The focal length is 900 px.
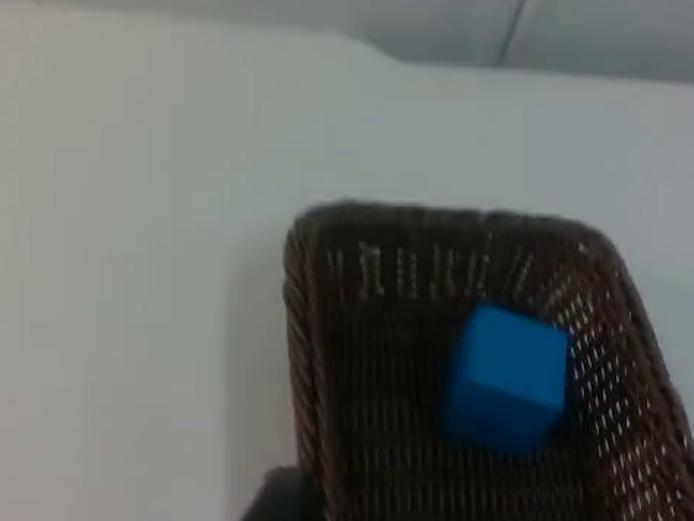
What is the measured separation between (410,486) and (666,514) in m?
0.12

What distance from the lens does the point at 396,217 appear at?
490mm

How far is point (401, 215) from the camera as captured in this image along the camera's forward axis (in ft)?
1.61

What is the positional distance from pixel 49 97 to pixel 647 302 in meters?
0.41

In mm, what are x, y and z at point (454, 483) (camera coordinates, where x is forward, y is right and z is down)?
(461, 55, 115)

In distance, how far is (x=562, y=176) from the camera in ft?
2.10

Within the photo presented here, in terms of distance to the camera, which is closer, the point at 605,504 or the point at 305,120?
the point at 605,504

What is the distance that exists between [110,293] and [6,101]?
16.9 centimetres

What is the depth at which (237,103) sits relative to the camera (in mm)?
625

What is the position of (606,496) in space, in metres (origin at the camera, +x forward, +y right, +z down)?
(0.458, 0.132, 0.120)

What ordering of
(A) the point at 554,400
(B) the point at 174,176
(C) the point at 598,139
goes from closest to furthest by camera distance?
(A) the point at 554,400
(B) the point at 174,176
(C) the point at 598,139

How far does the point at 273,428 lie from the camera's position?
46.7 cm

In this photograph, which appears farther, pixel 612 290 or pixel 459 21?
pixel 459 21

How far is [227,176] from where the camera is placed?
57.8cm

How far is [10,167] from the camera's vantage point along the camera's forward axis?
54.7 cm

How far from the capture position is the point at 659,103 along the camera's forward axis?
0.72 m

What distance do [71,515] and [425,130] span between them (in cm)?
36.1

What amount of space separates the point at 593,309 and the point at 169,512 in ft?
0.82

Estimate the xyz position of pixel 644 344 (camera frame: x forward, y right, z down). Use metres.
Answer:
(0.462, 0.153, 0.043)

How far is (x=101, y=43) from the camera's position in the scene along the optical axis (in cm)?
63.8

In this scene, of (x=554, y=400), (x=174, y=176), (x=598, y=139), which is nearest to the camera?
(x=554, y=400)

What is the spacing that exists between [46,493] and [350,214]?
8.14 inches
